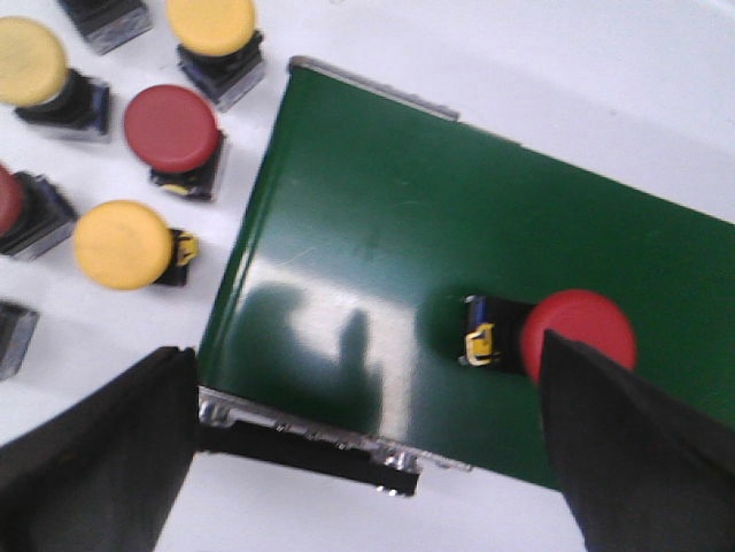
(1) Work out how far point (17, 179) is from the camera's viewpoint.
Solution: ~25.0 cm
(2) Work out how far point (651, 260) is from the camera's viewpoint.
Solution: ~27.6 cm
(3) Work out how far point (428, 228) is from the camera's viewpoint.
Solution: ~26.0 cm
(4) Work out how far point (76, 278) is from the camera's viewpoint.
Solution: ~29.9 cm
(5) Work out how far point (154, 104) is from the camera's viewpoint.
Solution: ~23.9 cm
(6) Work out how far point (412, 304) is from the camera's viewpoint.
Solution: ~25.5 cm
